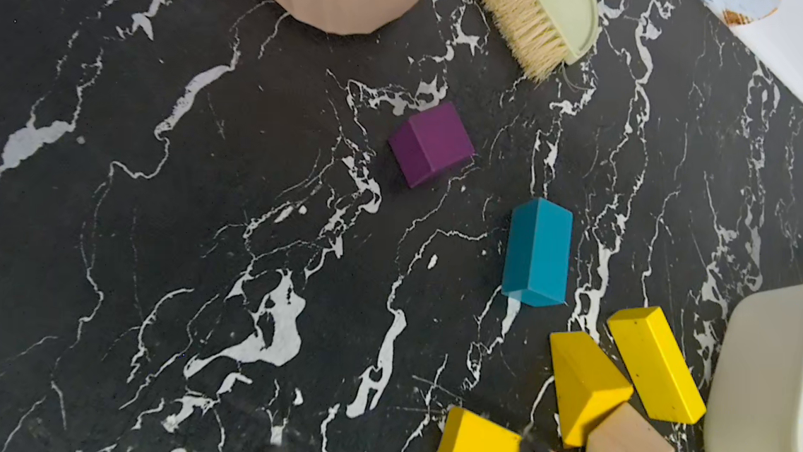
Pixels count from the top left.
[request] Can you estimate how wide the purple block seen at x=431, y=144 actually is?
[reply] About 38 mm.
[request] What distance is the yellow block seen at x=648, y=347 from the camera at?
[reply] Around 272 mm.
